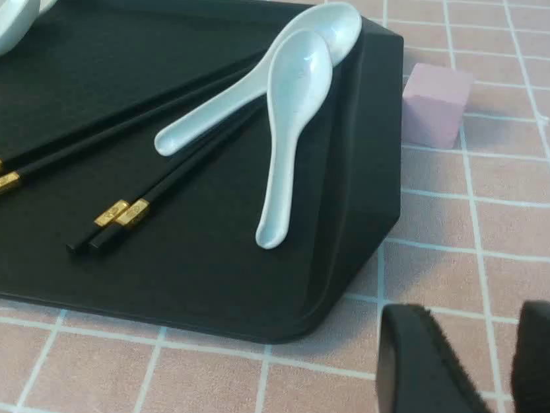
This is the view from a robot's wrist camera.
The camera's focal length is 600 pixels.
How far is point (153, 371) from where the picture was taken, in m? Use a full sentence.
From the viewpoint of this photo, point (153, 371) is 0.250 meters away.
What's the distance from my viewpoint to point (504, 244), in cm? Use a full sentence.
From the viewpoint of this photo, point (504, 244) is 30.9 centimeters away.
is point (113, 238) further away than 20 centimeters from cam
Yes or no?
Yes.
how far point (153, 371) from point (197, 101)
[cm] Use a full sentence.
Measured in 3D, the distance from point (153, 371) to point (197, 101) is 19.3 centimeters.
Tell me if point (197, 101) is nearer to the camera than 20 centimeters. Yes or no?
No.
